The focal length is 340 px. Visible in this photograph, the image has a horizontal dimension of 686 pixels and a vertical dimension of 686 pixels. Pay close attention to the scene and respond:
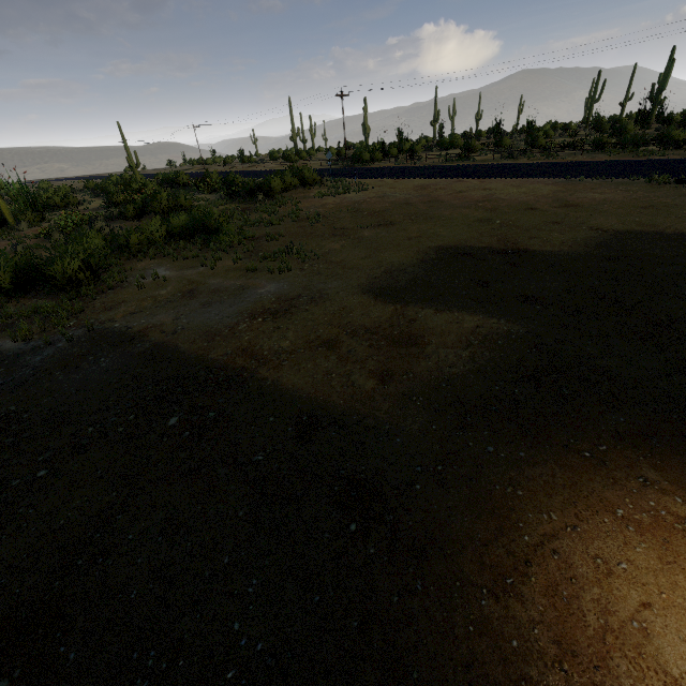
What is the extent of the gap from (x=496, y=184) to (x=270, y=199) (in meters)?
16.0

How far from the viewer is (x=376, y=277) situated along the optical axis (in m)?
11.5

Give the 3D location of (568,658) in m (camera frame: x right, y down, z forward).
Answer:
(1.95, 2.73, 2.97)

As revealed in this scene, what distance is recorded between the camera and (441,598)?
3.48m

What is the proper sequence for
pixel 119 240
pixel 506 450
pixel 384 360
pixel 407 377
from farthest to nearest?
pixel 119 240, pixel 384 360, pixel 407 377, pixel 506 450

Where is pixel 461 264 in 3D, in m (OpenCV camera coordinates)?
(4.04, -2.68, 11.69)

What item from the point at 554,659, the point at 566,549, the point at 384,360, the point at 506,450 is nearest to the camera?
the point at 554,659

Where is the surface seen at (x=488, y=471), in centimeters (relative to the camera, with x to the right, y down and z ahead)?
(199, 175, 470)

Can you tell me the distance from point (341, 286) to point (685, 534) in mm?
9037

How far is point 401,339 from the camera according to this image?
795cm

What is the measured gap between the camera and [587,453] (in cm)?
477

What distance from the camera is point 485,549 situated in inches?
151

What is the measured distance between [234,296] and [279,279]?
1765mm

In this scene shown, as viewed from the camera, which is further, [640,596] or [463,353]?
[463,353]

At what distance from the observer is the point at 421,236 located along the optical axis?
49.2 feet

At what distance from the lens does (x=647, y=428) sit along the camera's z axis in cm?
504

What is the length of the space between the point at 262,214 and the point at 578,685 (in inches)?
892

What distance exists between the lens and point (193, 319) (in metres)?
10.3

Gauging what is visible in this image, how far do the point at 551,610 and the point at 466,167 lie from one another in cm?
3433

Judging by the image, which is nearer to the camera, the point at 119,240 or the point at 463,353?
the point at 463,353

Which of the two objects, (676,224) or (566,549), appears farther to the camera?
(676,224)

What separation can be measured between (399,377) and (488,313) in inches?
130

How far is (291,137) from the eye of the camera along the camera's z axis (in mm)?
68750
